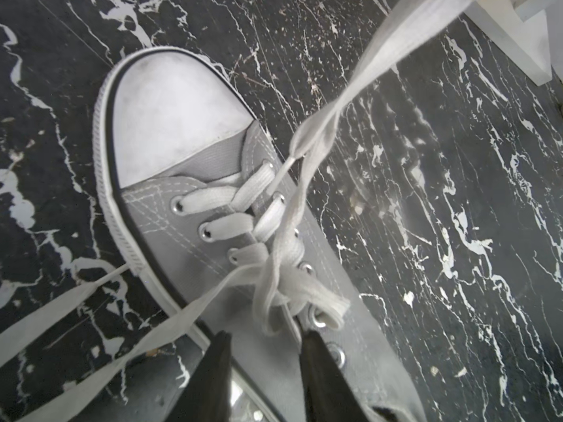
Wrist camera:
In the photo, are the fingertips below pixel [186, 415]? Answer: No.
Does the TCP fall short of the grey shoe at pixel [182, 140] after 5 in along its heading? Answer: No.
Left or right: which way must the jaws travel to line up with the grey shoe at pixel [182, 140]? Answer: left
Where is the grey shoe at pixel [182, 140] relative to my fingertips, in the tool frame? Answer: 1.5 in to the left; 2.2 in up; 1.9 in forward.
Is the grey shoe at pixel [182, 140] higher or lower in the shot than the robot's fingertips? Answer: Higher.
